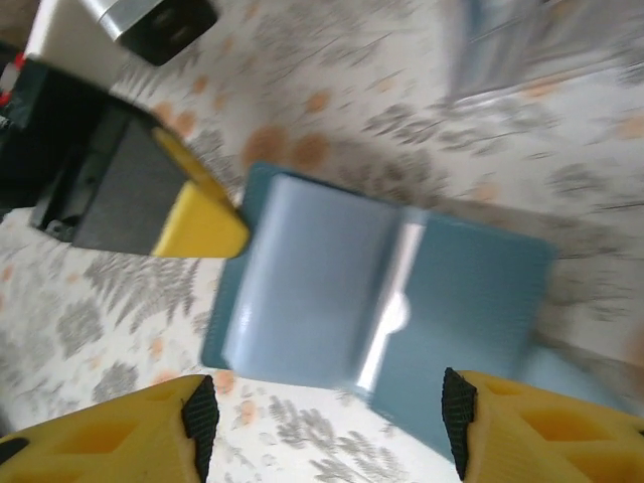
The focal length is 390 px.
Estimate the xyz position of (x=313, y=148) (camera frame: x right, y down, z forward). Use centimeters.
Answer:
(-0.8, -6.3, 26.6)

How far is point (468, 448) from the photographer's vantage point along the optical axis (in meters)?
0.079

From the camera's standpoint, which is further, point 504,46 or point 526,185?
point 504,46

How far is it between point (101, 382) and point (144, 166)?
247 millimetres

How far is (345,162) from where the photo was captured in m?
0.250

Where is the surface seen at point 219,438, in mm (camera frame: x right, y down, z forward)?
(-67, 125, 248)

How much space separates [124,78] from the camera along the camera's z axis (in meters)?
0.426

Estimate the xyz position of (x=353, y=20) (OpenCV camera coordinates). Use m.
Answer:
(0.020, -0.156, 0.276)

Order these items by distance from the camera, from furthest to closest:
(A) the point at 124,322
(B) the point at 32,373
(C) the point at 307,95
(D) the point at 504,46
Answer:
(B) the point at 32,373 > (A) the point at 124,322 > (C) the point at 307,95 > (D) the point at 504,46

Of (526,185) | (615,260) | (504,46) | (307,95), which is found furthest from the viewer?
(307,95)

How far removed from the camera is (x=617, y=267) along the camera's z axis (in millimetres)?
166

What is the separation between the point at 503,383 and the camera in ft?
0.265

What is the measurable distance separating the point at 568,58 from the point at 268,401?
0.818ft

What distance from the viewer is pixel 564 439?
7.1 centimetres

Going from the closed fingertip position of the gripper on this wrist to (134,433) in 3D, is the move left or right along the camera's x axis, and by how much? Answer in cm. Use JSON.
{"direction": "left", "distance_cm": 3.3}

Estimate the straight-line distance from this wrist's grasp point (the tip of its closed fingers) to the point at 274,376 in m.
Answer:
0.097

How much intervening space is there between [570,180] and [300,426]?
190 millimetres

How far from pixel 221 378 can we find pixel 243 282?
0.108m

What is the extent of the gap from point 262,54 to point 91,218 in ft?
0.715

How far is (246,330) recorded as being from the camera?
6.90 inches

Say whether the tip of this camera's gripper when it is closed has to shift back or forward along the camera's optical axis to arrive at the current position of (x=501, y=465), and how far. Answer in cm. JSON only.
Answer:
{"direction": "back", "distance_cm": 2.8}

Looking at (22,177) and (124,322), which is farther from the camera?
(124,322)

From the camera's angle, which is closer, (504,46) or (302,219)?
(302,219)

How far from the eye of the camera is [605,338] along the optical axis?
0.162m

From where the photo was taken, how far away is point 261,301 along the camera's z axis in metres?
0.175

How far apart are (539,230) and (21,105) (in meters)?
0.216

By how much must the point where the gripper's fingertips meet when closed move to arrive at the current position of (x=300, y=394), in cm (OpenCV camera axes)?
(-1.5, 5.3, 13.4)
